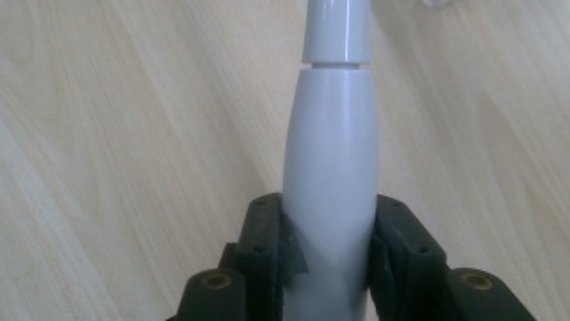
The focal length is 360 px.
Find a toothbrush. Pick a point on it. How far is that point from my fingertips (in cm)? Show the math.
Where the fingertips would meet: at (318, 225), depth ≈ 11.2 cm
Toothbrush: at (331, 143), depth ≈ 8.3 cm
Forward = object depth - fingertip depth = 8.3 - 11.2 = -2.9 cm
Right of the fingertips ≈ 0.1 cm
Down from the fingertips ≈ -2.1 cm
Straight-line distance = √(forward² + right² + down²) = √((-2.9)² + 0.1² + (-2.1)²) = 3.6 cm
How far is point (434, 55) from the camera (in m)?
0.182
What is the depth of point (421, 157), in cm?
17.7
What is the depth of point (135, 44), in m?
0.169
